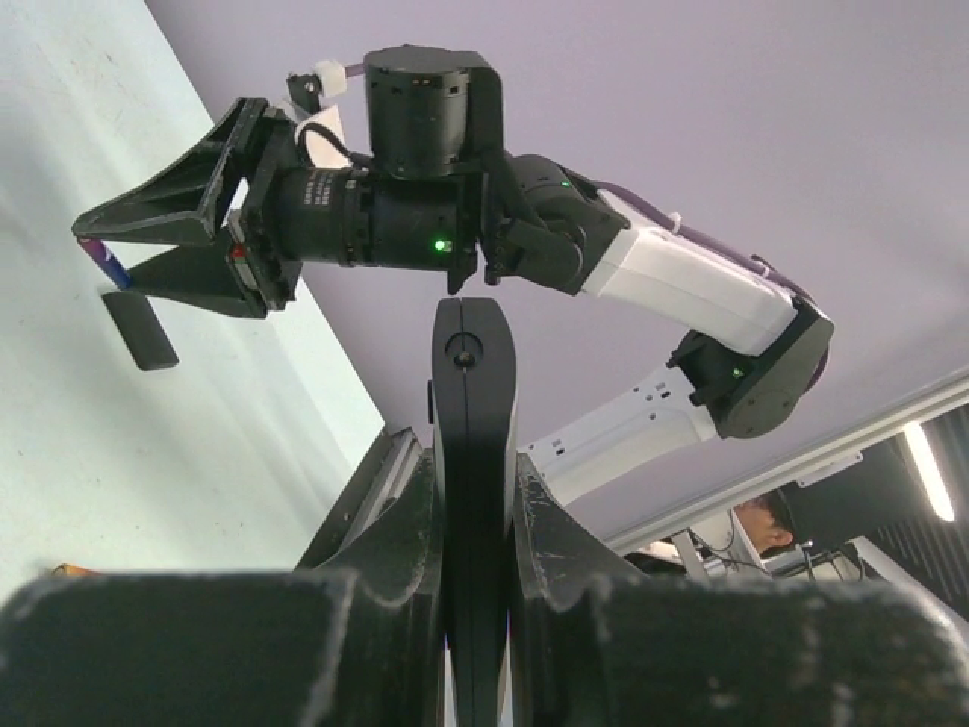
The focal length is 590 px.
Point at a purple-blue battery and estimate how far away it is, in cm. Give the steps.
Pixel: (96, 249)
Edge pixels: (86, 238), (129, 285)
Apparent span = √((129 − 86)² + (285 − 238)²) = 64 px
True span ≈ 3.5 cm
Depth = focal length × true span ÷ apparent span = 590 × 3.5 ÷ 64 = 32.3 cm
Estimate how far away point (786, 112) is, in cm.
76.8
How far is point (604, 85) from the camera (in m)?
0.762
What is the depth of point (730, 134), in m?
0.775
